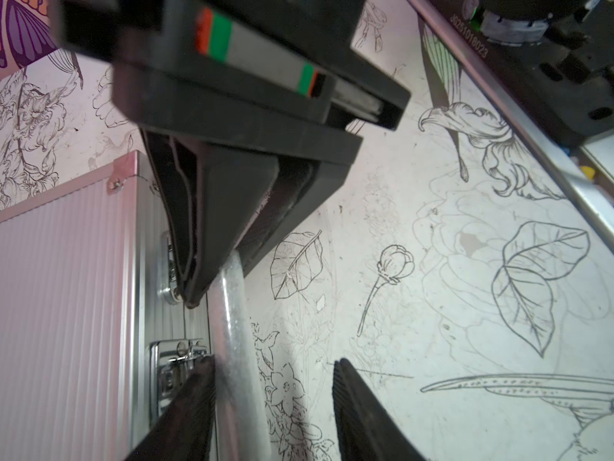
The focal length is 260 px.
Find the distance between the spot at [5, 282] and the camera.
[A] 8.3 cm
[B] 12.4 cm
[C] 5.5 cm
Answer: [B]
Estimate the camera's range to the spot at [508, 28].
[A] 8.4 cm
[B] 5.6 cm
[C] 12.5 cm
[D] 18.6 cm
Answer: [D]
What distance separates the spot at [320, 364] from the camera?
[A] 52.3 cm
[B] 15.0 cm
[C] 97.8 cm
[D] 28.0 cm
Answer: [B]
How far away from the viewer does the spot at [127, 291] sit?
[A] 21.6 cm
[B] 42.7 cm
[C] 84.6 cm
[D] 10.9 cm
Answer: [D]
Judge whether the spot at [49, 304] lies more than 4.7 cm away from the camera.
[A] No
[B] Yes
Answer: [B]
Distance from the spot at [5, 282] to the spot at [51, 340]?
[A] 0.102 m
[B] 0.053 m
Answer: [B]
